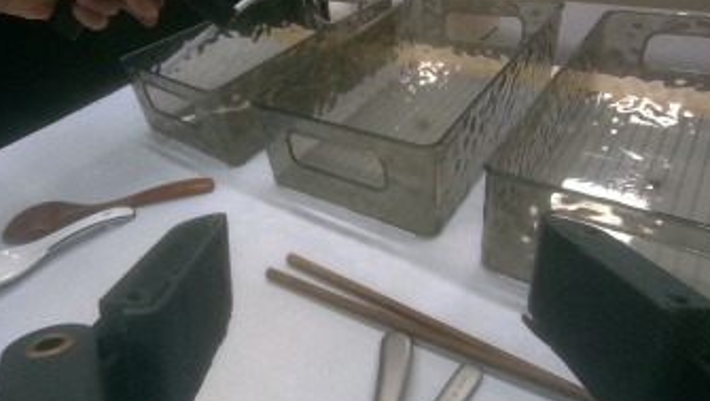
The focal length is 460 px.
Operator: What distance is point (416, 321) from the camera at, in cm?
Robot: About 26.6 cm
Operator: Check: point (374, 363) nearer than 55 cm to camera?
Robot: Yes
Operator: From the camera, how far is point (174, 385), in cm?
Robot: About 6.7 cm
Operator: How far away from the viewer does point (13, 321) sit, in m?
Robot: About 0.303 m
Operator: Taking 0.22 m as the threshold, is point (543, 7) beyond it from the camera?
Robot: Yes
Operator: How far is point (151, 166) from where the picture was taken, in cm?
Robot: About 43.4 cm
